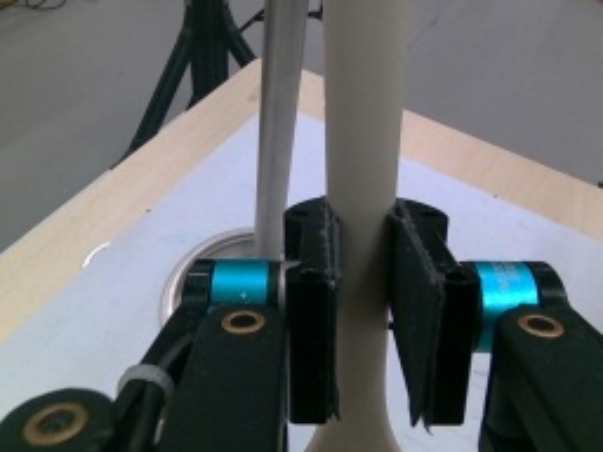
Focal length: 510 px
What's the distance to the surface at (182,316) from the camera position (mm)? 81 mm
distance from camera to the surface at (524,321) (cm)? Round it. 7 cm
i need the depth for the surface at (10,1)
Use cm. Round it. 185 cm
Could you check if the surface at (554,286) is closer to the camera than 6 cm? no
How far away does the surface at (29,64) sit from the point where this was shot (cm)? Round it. 162 cm
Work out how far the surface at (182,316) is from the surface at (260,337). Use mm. 19 mm
